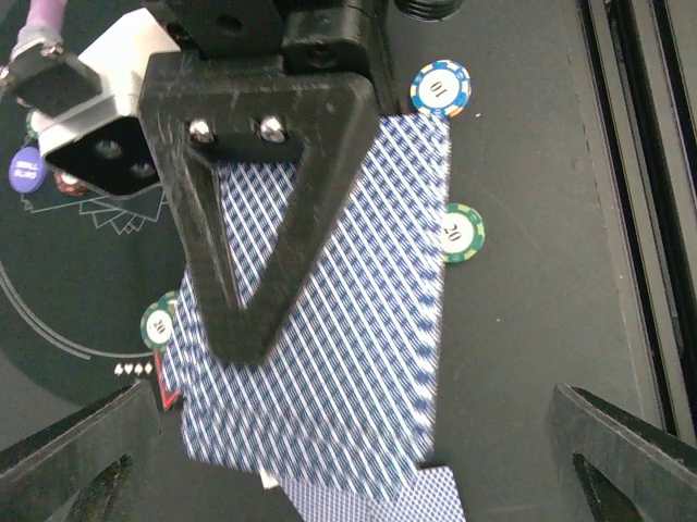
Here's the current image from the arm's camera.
Which horizontal and vertical shift centers the end effector on the blue-white chip at (441, 87)?
6.1 cm right and 5.4 cm up
Report the distance the blue-white chip at (441, 87) lies ahead of the fingertips along the gripper's heading.
25.5 cm
Which way should I jog the tool to line it up with the green chip at (463, 223), left or right?
right
